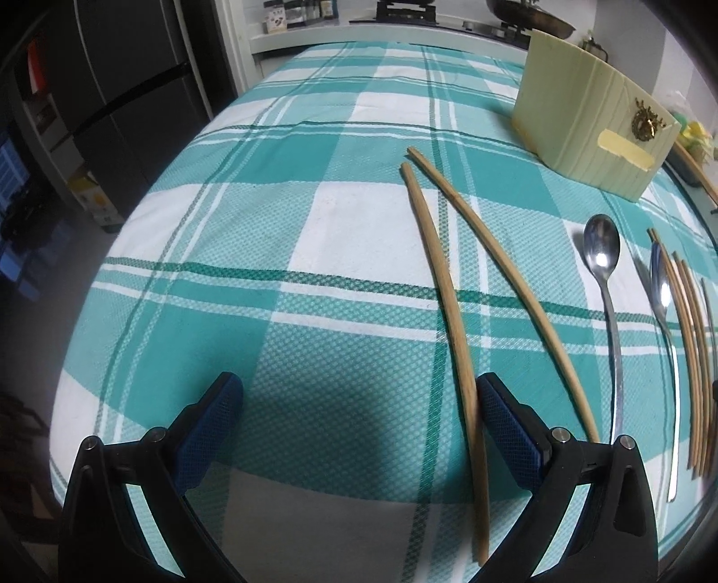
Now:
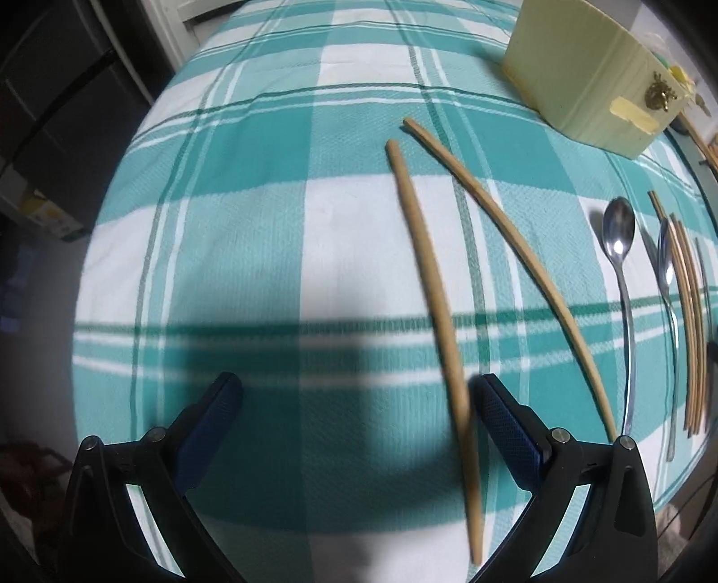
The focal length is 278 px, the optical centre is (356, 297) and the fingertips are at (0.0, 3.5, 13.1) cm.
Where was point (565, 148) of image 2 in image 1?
[556, 183]
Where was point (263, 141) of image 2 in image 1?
[296, 153]
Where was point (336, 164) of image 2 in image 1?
[346, 173]
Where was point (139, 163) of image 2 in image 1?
[196, 154]
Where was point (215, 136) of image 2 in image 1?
[260, 145]
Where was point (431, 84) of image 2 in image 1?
[441, 128]
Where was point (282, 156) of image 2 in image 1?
[307, 164]
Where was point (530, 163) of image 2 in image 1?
[516, 189]
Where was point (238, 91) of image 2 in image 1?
[285, 117]
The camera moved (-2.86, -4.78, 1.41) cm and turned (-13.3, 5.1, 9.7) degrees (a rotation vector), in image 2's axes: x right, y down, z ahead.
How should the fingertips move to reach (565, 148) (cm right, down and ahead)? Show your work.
Match in image 1: (556, 183)
Lens distortion: too large to triangulate
Depth by eye ≈ 14.7 cm
Right of the camera ≈ 16.4 cm
Down from the camera ≈ -11.6 cm
From the fingertips = (right, down, depth) − fingertips = (16.4, -11.6, 14.7) − (0.0, 3.5, 13.1) = (16.4, -15.1, 1.6) cm
Between the fingers? no
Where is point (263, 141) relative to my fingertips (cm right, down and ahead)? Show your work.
Match in image 1: (296, 153)
Lens distortion: large, but it has little effect on this depth
Without the rotation = (296, 153) rotated by (13.3, -5.1, -9.7) degrees = (222, 70)
Disparity in y = 70 − 141 = -71 px
Pixels from centre = 70 − 297 = -227 px
Depth = (focal length × move down − pixels from centre × move ahead) ÷ disparity = (278 × (-4.78) − (-227) × 1.41) ÷ (-71) = (-1328.84 − (-320.07)) ÷ (-71) = -1008.77 ÷ (-71) = 14.2 cm
Right of the camera ≈ -5.6 cm
Down from the camera ≈ -9.5 cm
From the fingertips = (right, down, depth) − fingertips = (-5.6, -9.5, 14.2) − (0.0, 3.5, 13.1) = (-5.6, -13.0, 1.1) cm
Between the fingers? no
